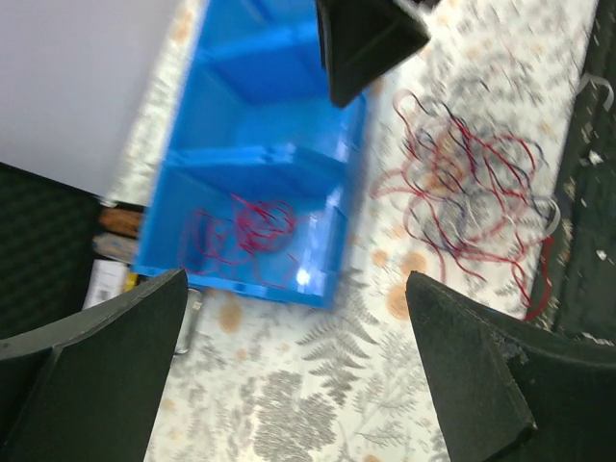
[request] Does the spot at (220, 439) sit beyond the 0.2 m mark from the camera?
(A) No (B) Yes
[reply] (B)
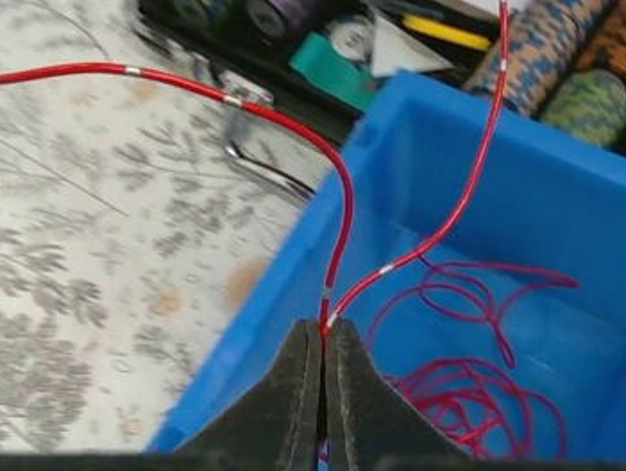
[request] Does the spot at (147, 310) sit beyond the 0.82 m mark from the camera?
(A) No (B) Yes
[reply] (A)
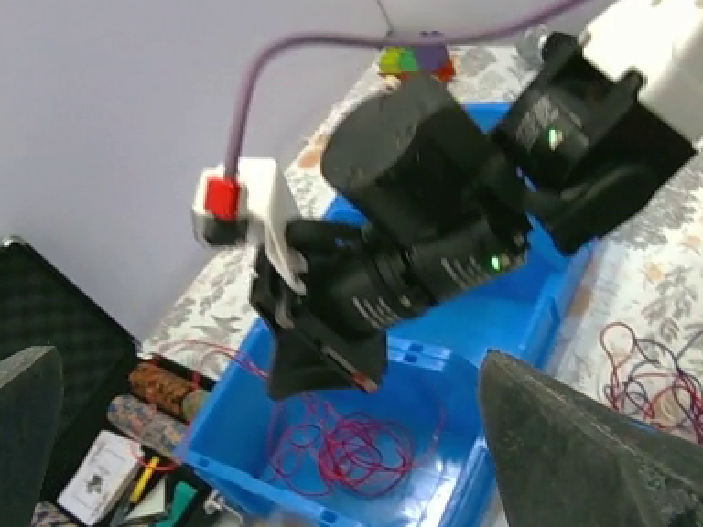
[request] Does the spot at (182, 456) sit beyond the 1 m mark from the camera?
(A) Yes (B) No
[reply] (B)
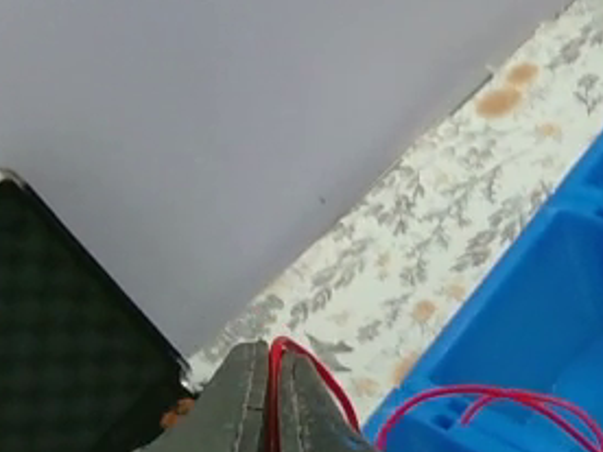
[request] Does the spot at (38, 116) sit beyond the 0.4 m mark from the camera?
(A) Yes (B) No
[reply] (A)
